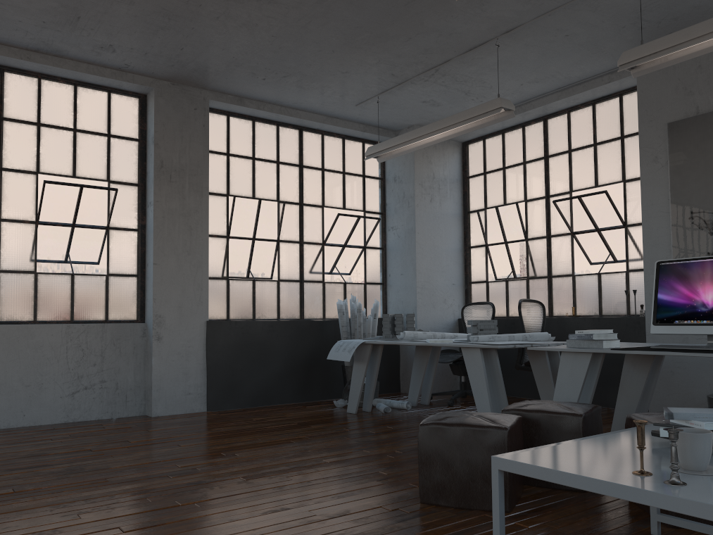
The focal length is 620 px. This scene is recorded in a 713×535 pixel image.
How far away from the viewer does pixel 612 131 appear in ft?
21.1

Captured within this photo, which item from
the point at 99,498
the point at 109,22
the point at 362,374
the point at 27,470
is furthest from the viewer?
the point at 362,374

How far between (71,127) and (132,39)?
45.5 inches

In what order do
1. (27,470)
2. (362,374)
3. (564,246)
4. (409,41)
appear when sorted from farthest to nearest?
1. (564,246)
2. (362,374)
3. (409,41)
4. (27,470)

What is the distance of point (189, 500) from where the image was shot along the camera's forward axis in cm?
308

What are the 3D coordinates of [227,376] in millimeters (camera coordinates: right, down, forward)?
(-1309, 1105, 6311)

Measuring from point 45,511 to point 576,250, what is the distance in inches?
961

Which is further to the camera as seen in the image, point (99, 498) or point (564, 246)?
point (564, 246)

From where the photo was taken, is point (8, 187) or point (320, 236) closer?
point (8, 187)

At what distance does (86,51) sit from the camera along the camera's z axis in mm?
5517

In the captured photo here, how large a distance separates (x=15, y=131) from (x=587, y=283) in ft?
18.8

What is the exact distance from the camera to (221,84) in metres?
6.29

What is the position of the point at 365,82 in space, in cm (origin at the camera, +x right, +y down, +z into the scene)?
(9, -185, 629)

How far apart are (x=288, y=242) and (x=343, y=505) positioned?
14.7 ft

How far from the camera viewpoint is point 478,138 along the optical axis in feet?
25.9

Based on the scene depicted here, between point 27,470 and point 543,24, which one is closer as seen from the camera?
point 27,470

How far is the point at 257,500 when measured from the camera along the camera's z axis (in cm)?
306

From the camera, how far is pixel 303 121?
719cm

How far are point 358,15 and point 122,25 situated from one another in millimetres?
1894

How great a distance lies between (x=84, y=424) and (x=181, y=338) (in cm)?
114

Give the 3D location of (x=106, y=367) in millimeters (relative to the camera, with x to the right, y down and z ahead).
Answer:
(-2340, 933, 5822)

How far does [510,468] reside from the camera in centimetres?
194

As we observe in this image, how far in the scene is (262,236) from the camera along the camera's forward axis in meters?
6.97
